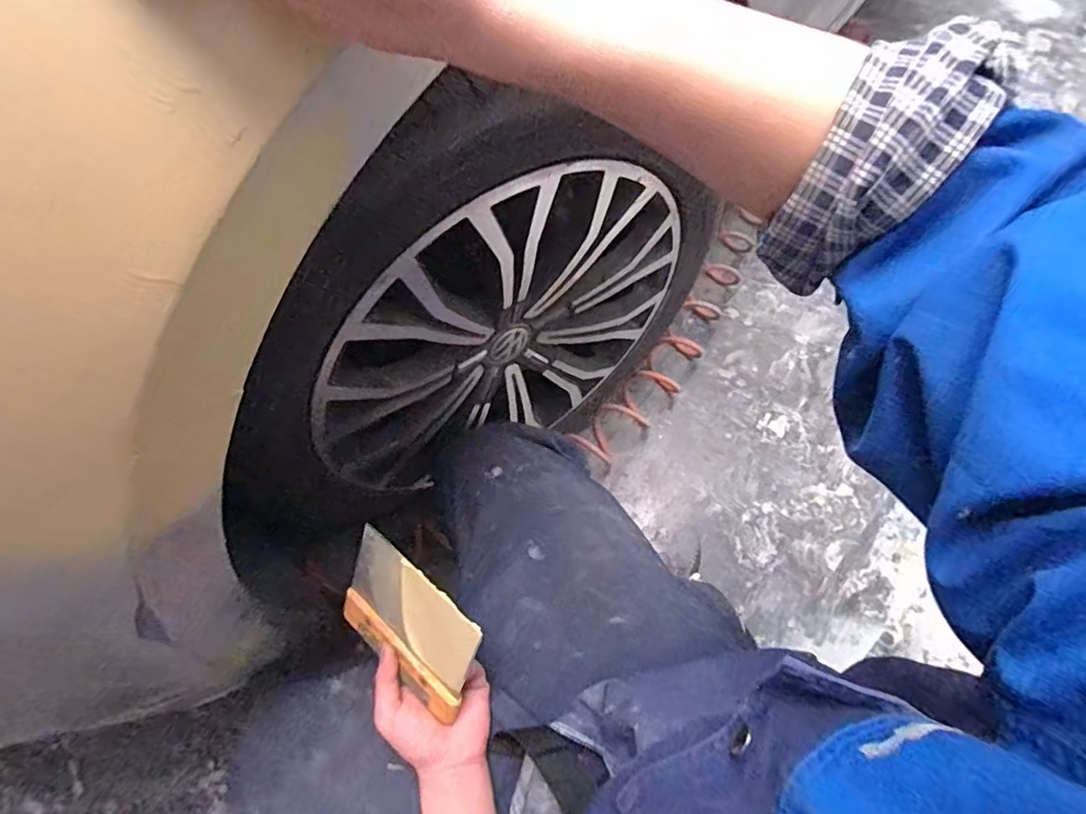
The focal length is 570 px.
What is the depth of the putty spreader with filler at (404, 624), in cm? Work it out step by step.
Edge pixels: (366, 524), (449, 725)
True span: about 19.3 cm
Span in the image = sqrt((449 - 366)^2 + (725 - 524)^2) = 217 px
Distance from the camera = focal length * true span / span in the image = 570 * 19.3 / 217 = 50.7 cm
